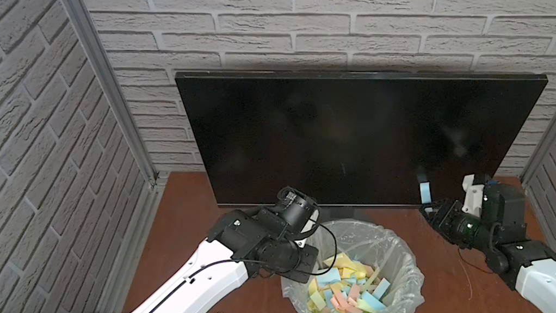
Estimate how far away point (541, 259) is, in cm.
59.0
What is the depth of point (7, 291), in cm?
69.3
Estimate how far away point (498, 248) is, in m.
0.636
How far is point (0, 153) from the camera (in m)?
0.669
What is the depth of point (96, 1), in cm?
86.6
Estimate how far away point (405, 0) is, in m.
0.863
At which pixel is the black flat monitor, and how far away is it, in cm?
(354, 139), 97.7 cm
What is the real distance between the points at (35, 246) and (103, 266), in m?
0.257
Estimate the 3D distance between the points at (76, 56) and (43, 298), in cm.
53.3
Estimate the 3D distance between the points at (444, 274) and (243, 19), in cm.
78.0
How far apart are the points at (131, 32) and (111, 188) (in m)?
0.393
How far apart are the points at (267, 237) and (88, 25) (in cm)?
74.0
